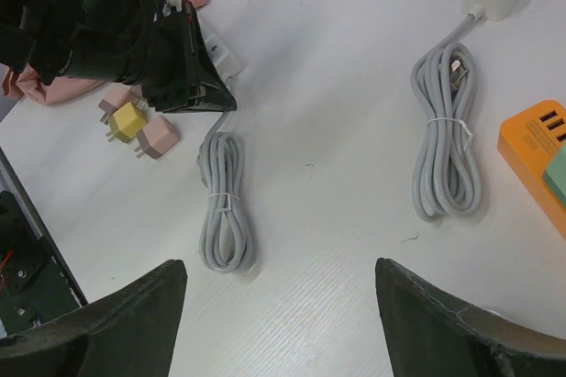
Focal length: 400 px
### Should a hand pushing the orange socket strip at (531,141) toward the gripper rest on its right side, camera's view?
Yes.

### If an object sitting exactly at the photo's centre swapped places with the orange socket strip at (531,141), which way would that object move, right or left?
Right.

